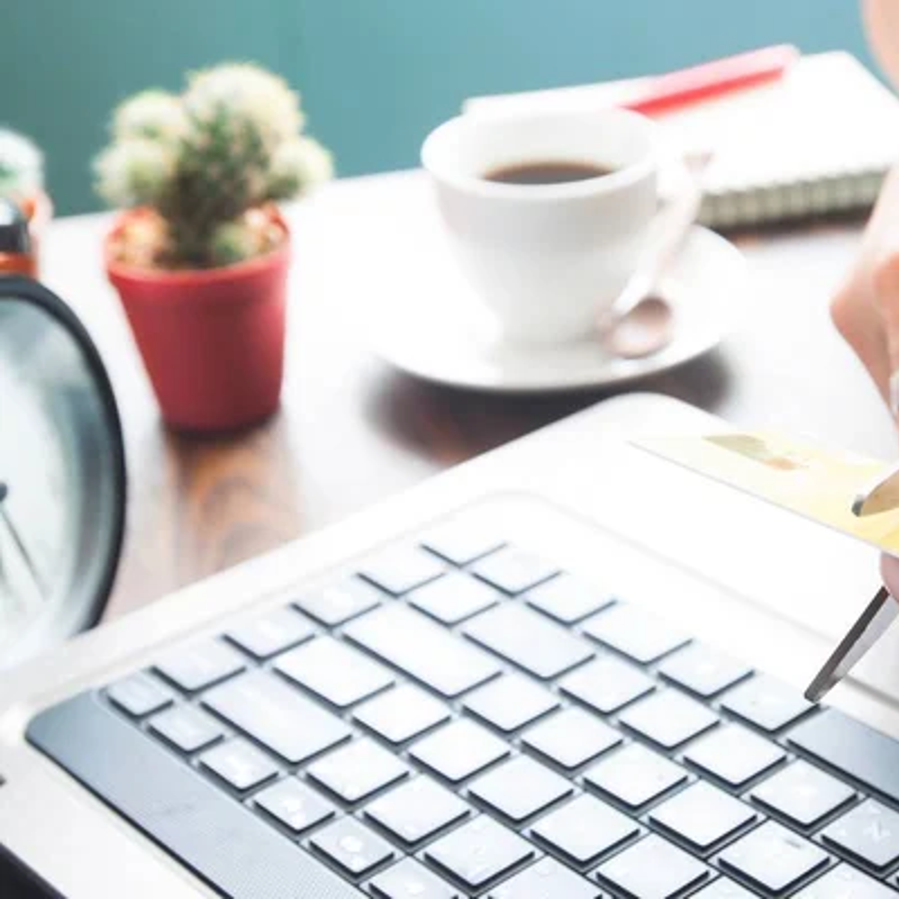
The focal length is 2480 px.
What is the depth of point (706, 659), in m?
0.707
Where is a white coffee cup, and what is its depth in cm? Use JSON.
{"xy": [545, 221], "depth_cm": 86.6}
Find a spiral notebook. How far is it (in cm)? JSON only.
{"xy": [769, 138], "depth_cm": 103.6}
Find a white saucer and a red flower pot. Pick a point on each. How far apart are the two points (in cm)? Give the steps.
White saucer: at (500, 367), depth ≈ 88.3 cm
Red flower pot: at (207, 336), depth ≈ 83.8 cm
Difference in the image plane ≈ 9.6 cm
Depth difference = 88.3 - 83.8 = 4.5 cm
Straight-line distance = √(difference in the image plane² + depth difference²) = √(9.6² + 4.5²) = 10.6 cm
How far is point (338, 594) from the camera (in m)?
0.733
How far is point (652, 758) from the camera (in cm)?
67.5
